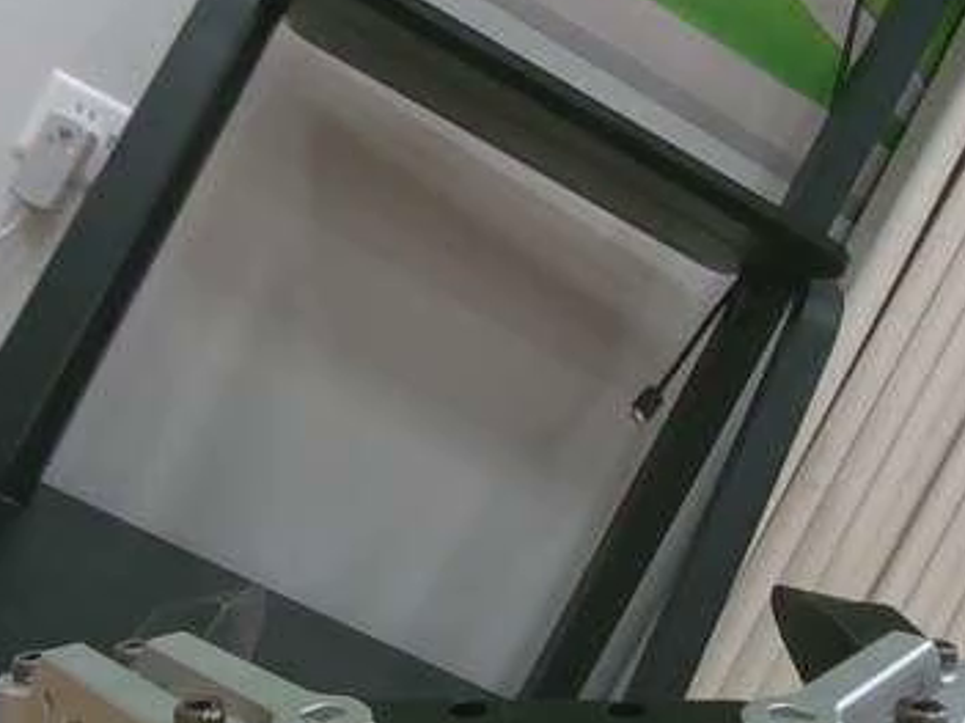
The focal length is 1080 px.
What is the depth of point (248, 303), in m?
1.035
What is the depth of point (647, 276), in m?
1.097
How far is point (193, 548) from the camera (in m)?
1.052
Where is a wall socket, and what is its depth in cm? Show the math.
Location: (75, 125)
Endpoints: (33, 207), (92, 88)
Size in the image = sqrt((92 - 33)^2 + (207 - 88)^2) = 133 px
Actual size ≈ 12.2 cm
Depth = focal length * actual size / size in the image = 1080 * 12.2 / 133 = 99.1 cm
